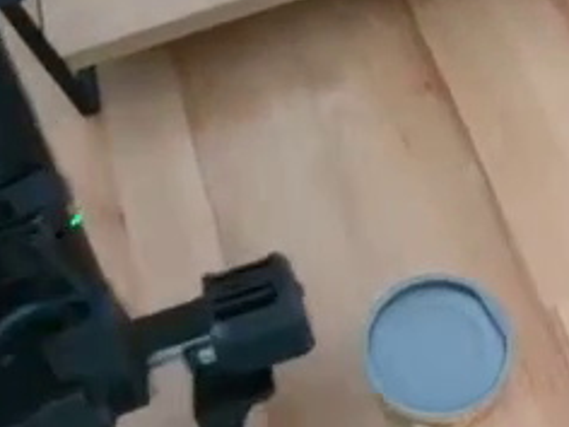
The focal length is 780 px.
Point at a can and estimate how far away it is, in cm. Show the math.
Location: (437, 326)
Edges: (365, 354), (512, 354)
Size in pixels = 512 - 365 = 147 px
Actual size ≈ 6.2 cm
Distance from the camera = focal length * actual size / size in pixels = 780 * 6.2 / 147 = 32.9 cm
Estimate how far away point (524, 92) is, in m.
0.403
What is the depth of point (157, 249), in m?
0.404
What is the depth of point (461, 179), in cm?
39.1
